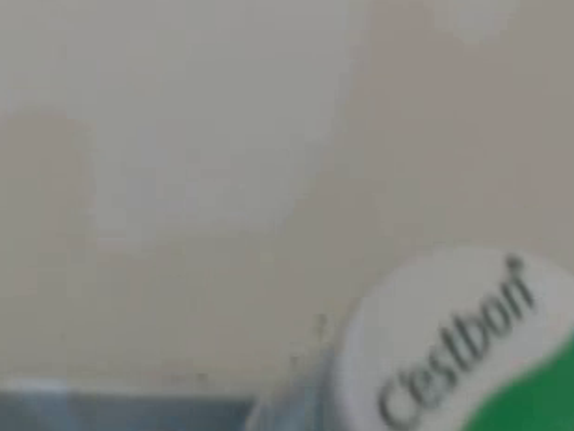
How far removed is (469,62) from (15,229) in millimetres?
150

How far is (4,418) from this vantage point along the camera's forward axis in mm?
246

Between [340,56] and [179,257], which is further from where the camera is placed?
[340,56]

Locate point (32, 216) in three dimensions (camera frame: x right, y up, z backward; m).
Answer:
(-0.075, 0.000, -0.328)

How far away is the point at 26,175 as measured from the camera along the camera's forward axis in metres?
0.334

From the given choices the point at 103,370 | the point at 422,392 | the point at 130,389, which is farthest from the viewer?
the point at 103,370

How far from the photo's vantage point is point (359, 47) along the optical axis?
1.184 feet

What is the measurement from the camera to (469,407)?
0.395ft

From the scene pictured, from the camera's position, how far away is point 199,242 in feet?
1.072

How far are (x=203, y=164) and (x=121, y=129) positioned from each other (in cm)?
2.8

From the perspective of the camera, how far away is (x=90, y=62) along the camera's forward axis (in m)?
0.353

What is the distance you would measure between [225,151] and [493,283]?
220mm

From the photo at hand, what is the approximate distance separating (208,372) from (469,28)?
14.2cm

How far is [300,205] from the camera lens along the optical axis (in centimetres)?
33.4

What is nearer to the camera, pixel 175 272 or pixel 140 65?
pixel 175 272

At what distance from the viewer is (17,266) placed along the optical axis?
0.320 m

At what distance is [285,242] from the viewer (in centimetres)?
32.8

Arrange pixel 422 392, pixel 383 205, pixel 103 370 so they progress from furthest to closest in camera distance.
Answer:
pixel 383 205 > pixel 103 370 > pixel 422 392

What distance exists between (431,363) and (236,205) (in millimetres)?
214

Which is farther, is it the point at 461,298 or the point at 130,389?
the point at 130,389

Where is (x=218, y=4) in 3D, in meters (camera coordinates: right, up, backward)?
(-0.022, 0.068, -0.366)

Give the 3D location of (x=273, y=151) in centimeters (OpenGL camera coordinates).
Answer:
(-0.4, 1.9, -34.2)

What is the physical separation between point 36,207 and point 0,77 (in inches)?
1.88
